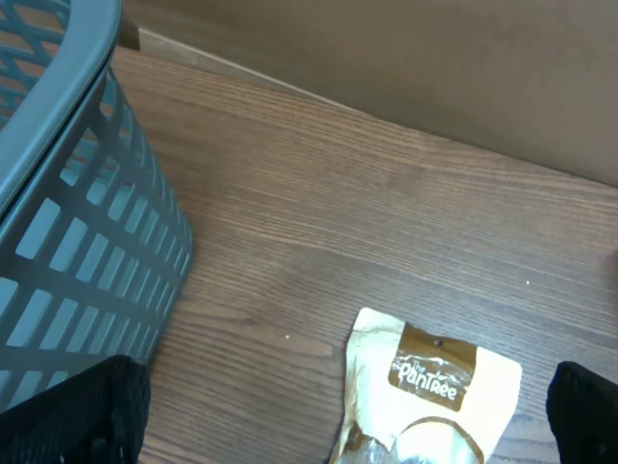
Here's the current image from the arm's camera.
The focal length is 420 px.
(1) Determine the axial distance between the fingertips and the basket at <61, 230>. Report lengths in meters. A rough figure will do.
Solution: 0.10 meters along the approach axis.
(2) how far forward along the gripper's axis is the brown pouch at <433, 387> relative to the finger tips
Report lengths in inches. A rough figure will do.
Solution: Something like 8 inches.
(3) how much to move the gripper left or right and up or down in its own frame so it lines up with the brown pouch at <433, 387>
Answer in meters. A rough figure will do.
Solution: It's 0.08 meters to the right and 0.20 meters down in the gripper's frame.
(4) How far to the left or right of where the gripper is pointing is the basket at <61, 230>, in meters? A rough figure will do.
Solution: 0.13 meters to the left.
